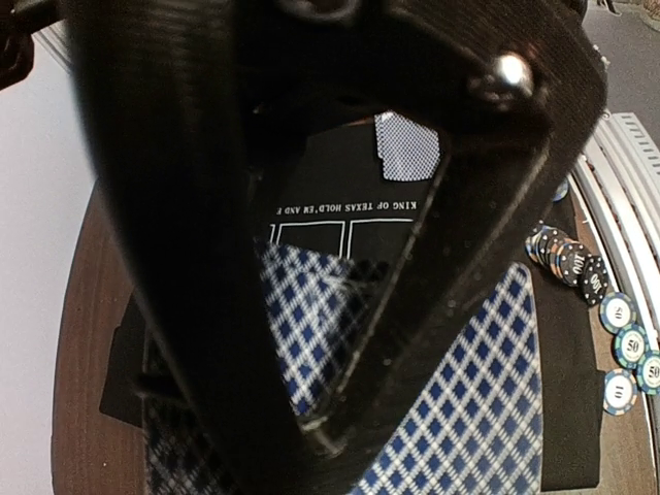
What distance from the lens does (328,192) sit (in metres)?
0.363

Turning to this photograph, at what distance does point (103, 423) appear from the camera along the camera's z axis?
0.321 meters

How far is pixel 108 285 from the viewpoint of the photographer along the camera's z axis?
40.6 centimetres

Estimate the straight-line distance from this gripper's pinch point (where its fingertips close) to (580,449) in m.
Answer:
0.230

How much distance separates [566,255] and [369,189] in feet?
0.662

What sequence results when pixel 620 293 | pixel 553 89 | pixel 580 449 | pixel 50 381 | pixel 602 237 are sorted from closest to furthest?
pixel 553 89 → pixel 580 449 → pixel 620 293 → pixel 602 237 → pixel 50 381

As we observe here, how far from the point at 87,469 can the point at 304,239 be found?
0.404 m

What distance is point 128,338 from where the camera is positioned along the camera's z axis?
33.2 centimetres

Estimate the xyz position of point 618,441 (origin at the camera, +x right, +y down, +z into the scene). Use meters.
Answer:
(0.230, 0.153, 0.195)

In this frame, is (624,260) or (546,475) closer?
(546,475)

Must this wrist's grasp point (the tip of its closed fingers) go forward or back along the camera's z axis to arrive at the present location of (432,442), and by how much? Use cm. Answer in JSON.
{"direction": "back", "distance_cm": 4.7}

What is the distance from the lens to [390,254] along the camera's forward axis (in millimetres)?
317

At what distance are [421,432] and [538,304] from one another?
0.870ft

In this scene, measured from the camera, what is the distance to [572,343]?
0.236m

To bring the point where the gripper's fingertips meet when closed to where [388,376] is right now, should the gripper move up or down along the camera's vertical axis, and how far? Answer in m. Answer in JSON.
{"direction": "up", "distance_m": 0.036}

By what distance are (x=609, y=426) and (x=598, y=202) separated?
0.215 meters

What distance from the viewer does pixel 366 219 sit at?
33.8 centimetres

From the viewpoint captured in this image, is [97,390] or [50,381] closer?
[97,390]

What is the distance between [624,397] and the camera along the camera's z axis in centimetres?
20.7

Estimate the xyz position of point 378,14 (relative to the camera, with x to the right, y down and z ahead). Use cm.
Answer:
(0.4, -2.4, 2.8)

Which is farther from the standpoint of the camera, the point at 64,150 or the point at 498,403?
the point at 64,150

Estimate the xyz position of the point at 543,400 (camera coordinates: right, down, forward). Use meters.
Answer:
(0.160, 0.112, 0.225)

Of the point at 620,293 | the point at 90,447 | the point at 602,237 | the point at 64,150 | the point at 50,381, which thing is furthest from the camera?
the point at 64,150

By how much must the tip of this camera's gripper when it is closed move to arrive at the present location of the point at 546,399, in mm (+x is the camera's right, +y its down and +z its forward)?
(161, 59, 131)

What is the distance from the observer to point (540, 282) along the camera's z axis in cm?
26.8

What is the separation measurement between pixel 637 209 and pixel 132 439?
1.964ft

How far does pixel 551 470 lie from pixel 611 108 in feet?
1.357
